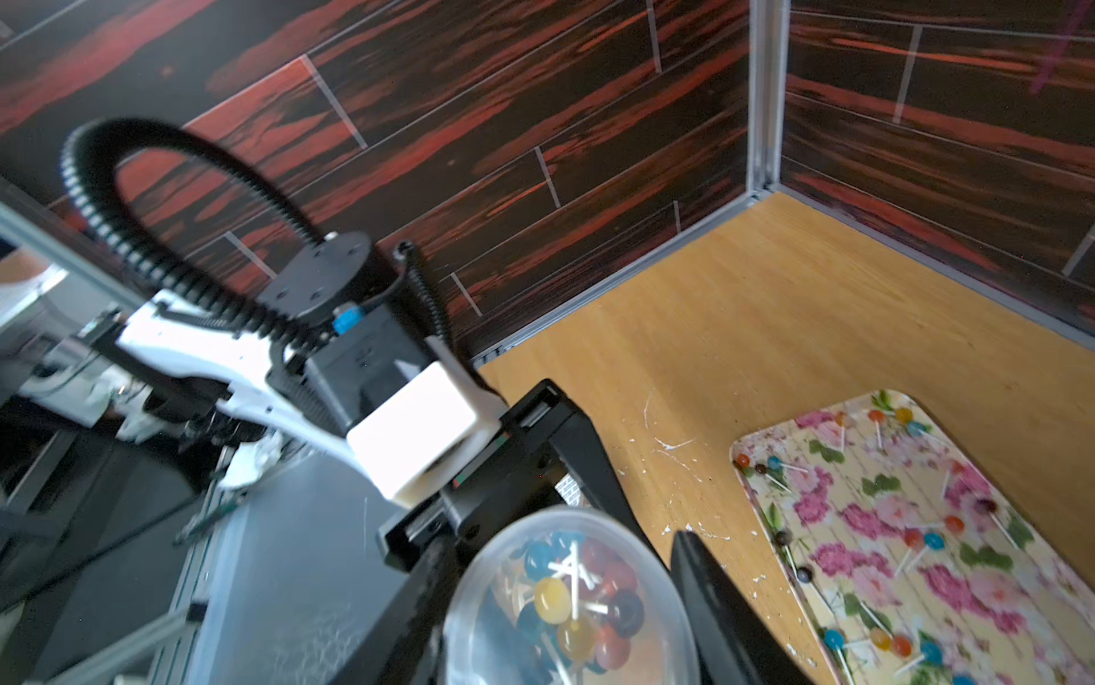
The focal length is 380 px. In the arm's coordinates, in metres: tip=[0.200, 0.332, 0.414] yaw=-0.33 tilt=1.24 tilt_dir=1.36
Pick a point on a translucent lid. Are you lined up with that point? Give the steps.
Translucent lid: pixel (515, 633)
Where the gripper would land if it went straight down: (557, 557)
Gap right in the image ≈ -0.003 m
Gap up in the image ≈ -0.016 m
Image right, in the arm's axes = (cos(yaw), sin(yaw)) = (cos(-0.33), sin(-0.33)) = (0.946, -0.324)
Image up, in the arm's axes = (-sin(yaw), cos(yaw)) = (0.324, 0.946)
Move = gap right * image right + gap up * image up = -0.003 * (0.946, -0.324) + (-0.016) * (0.324, 0.946) = (-0.008, -0.014) m
New position = tip + move = (0.200, 0.332) + (-0.008, -0.014) = (0.192, 0.318) m
Distance to move = sqrt((-0.008)^2 + (-0.014)^2) = 0.016 m
Lined up (within 0.02 m)? 0.016 < 0.02, so yes
